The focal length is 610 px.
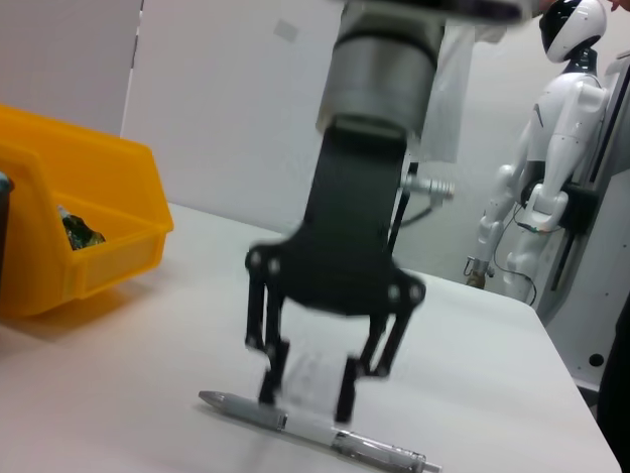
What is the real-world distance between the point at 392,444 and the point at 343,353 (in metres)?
0.125

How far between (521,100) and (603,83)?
288mm

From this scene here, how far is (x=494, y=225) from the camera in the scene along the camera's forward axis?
2249 millimetres

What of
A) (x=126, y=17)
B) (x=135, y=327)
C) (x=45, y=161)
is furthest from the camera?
(x=126, y=17)

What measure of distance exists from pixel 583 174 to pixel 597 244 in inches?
8.93

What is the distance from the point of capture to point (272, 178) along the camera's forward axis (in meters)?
0.859

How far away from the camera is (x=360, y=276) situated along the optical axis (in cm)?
30.5

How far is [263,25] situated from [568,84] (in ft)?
4.444

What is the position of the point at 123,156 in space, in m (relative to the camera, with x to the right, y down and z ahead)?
(-0.159, -0.066, 0.511)

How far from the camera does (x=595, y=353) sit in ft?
6.742

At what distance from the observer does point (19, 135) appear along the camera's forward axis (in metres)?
0.531

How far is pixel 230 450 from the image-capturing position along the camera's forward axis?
0.340m

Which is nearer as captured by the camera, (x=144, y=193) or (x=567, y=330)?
(x=144, y=193)

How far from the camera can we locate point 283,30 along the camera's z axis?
2.671ft

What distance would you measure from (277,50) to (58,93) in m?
0.283

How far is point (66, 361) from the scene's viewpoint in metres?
0.390

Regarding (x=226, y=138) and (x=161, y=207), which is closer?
(x=161, y=207)

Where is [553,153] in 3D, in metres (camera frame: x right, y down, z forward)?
(0.711, -0.247, 1.853)

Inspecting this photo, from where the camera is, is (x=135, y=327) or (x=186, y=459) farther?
(x=135, y=327)

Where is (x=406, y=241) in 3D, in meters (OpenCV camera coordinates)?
(0.365, 0.020, 2.446)

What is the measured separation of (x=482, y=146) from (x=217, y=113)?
169.2cm

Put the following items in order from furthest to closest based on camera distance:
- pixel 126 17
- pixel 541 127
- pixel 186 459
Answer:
1. pixel 541 127
2. pixel 126 17
3. pixel 186 459

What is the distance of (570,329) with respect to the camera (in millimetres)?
2053
